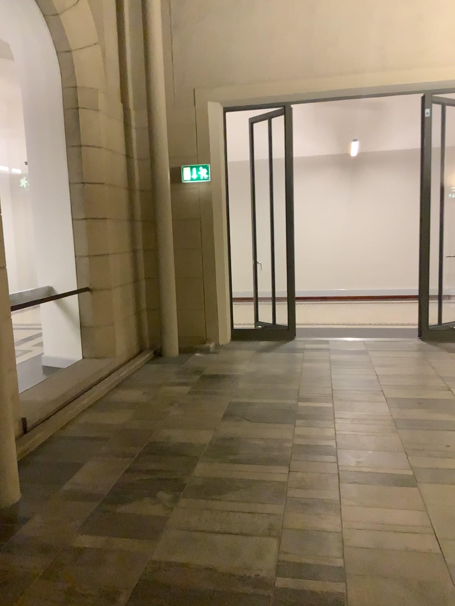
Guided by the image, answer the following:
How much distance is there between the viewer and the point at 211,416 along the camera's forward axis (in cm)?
414

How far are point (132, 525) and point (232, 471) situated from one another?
771mm

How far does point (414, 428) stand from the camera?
3.73m

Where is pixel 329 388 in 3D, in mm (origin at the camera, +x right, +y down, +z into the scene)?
(957, 856, 4699)

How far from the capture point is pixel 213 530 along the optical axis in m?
2.57

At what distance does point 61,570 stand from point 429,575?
164cm

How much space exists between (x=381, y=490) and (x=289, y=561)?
84 cm

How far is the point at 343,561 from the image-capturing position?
231 cm

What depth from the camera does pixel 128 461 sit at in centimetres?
336

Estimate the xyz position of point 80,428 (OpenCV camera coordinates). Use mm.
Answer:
(-1142, 1035, 3953)

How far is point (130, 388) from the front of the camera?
4992 mm

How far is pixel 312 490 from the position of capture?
2.93 meters

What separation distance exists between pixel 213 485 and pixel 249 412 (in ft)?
4.05

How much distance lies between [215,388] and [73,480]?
1.98 metres

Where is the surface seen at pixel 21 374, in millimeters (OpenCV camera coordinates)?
(-1668, 632, 4105)

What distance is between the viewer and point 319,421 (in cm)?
394

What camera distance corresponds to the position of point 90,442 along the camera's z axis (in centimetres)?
368
